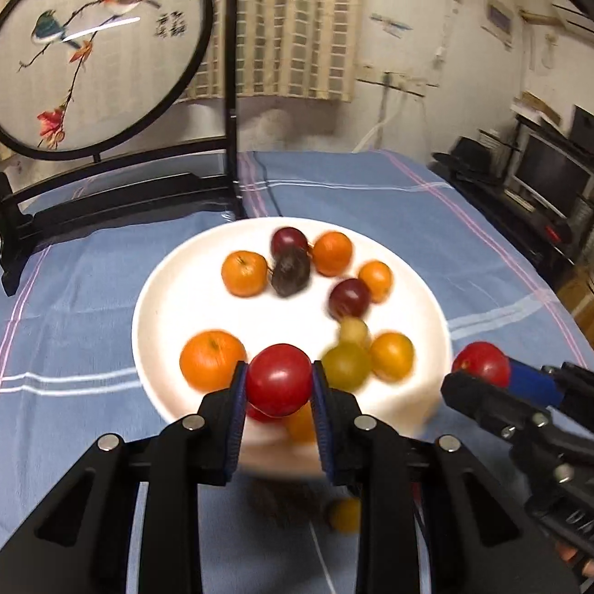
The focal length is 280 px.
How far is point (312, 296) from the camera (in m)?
0.26
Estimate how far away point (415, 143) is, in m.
1.00
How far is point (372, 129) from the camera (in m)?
0.93
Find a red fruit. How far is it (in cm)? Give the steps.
Location: (280, 374)
Edge pixels: (246, 380), (312, 380)
Apparent size = 312 - 246 = 66 px
True size: about 2.6 cm
Distance from the camera = focal length * true size / apparent size = 280 * 2.6 / 66 = 11.0 cm
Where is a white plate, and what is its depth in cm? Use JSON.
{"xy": [184, 299], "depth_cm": 23.8}
